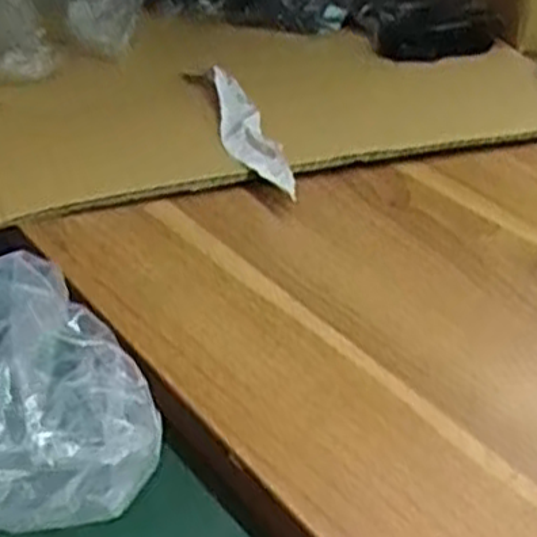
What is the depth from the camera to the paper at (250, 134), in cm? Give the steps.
Opposite edges: (212, 66), (294, 201)
Physical size across the line of sight ~ 11.1 cm
Size in pixels = sqrt((294 - 212)**2 + (201 - 66)**2) = 158 px
Focal length ~ 940 px
Depth = focal length * physical size / size in pixels = 940 * 11.1 / 158 = 66.0 cm
